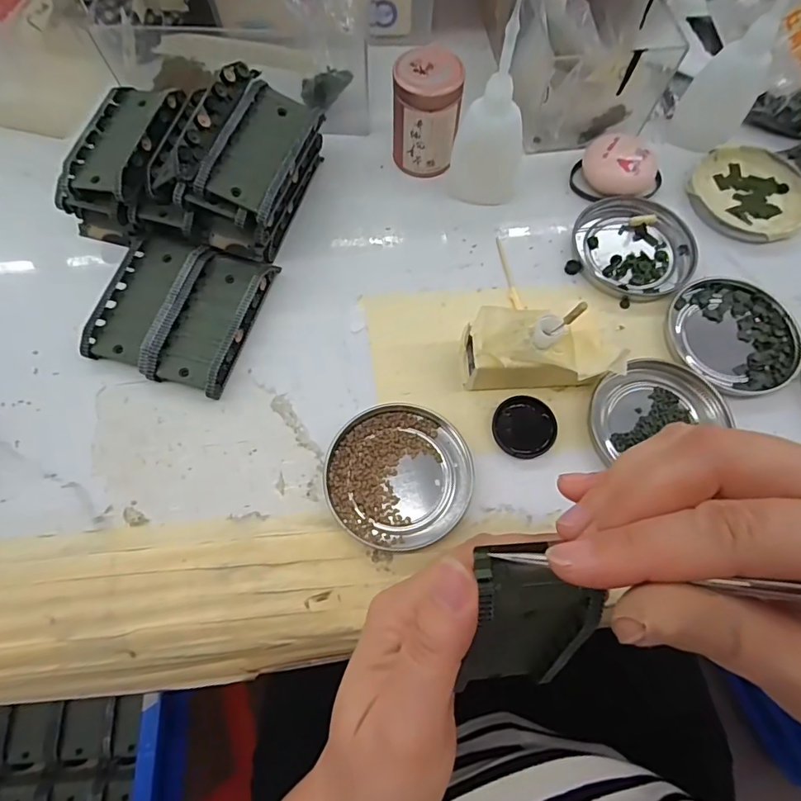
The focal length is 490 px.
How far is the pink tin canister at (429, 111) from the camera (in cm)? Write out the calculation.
Edge pixels: (430, 44), (430, 177)
Physical span ≈ 8.8 cm
Span in pixels = 177 − 44 = 133 px
Distance from the camera = focal length × physical span ÷ span in pixels = 490 × 8.8 ÷ 133 = 32.4 cm
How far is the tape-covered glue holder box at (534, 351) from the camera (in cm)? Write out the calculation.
Edge pixels: (463, 359), (628, 352)
Physical span ≈ 9.3 cm
Span in pixels = √((628 − 463)² + (359 − 352)²) = 165 px
Distance from the camera = focal length × physical span ÷ span in pixels = 490 × 9.3 ÷ 165 = 27.6 cm
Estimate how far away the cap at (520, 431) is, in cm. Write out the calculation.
Edge pixels: (491, 427), (557, 427)
Physical span ≈ 3.8 cm
Span in pixels = 557 − 491 = 66 px
Distance from the camera = focal length × physical span ÷ span in pixels = 490 × 3.8 ÷ 66 = 28.2 cm
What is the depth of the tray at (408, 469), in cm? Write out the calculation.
Edge pixels: (324, 478), (474, 478)
Physical span ≈ 8.4 cm
Span in pixels = 474 − 324 = 150 px
Distance from the camera = focal length × physical span ÷ span in pixels = 490 × 8.4 ÷ 150 = 27.4 cm
